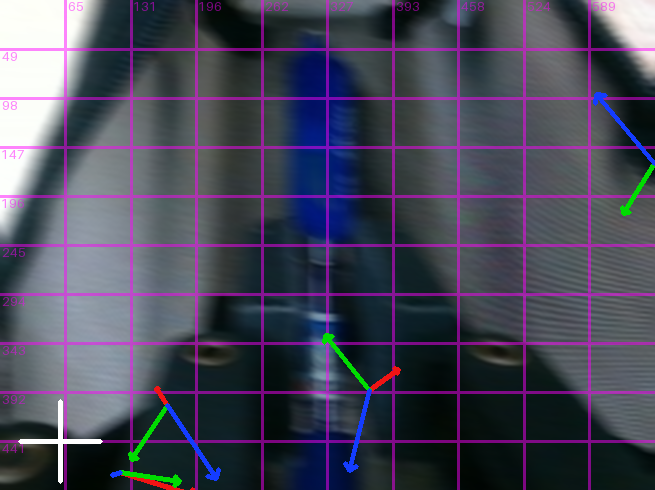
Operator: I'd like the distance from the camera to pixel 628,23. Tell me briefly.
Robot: Looking through the camera, pixel 628,23 is about 16.0 cm away.
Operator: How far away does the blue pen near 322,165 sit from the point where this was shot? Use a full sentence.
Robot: The blue pen near 322,165 lies at roughly 10.9 cm from the camera.
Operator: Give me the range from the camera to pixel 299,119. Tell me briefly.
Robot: The camera's distance to pixel 299,119 comes out to 11.6 cm.
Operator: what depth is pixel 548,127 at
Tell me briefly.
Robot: From the lens, pixel 548,127 is about 15.3 cm away.
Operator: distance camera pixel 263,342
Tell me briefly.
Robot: The camera sees pixel 263,342 at a depth of 7.7 cm.
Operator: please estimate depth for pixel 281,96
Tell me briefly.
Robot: The distance between the lens and pixel 281,96 is 15.3 cm.
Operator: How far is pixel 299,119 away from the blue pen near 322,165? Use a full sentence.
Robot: The straight-line distance between pixel 299,119 and the blue pen near 322,165 is 1.4 cm.
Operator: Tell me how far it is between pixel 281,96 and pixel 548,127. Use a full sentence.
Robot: The segment joining pixel 281,96 and pixel 548,127 has a length of 7.1 cm.
